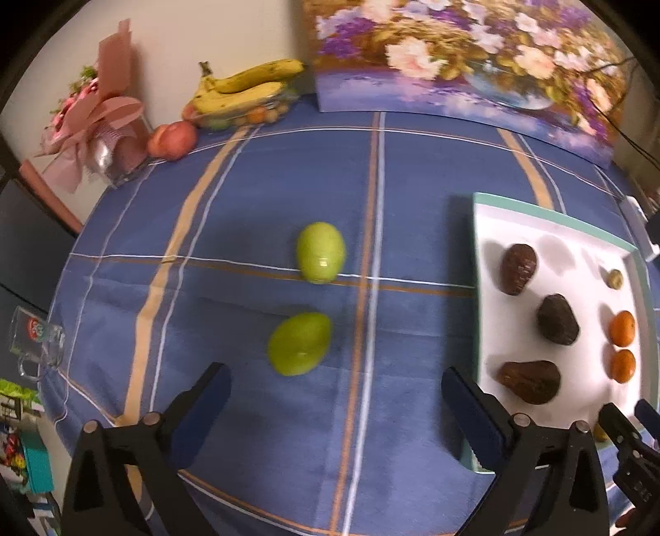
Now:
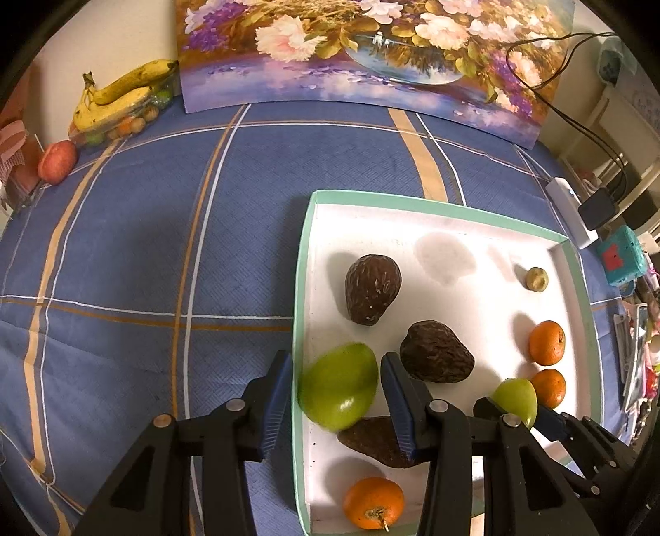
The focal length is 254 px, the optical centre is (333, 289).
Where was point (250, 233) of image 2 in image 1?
[422, 219]
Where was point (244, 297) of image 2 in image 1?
[424, 268]
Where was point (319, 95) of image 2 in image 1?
[443, 112]
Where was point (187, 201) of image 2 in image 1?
[357, 187]
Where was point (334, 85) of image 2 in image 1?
[455, 104]
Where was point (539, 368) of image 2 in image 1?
[617, 349]
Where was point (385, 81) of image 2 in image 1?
[494, 104]
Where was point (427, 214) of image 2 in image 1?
[544, 219]
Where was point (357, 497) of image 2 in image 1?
hidden
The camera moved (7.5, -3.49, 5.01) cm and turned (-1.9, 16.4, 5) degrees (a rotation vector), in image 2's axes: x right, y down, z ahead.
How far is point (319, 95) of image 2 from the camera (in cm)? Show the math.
In image 1: (443, 112)
Lens distortion: too large to triangulate
Depth ≈ 26.8 cm
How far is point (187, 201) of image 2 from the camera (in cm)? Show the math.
In image 1: (357, 187)
Lens distortion: too large to triangulate
Depth ≈ 19.0 cm
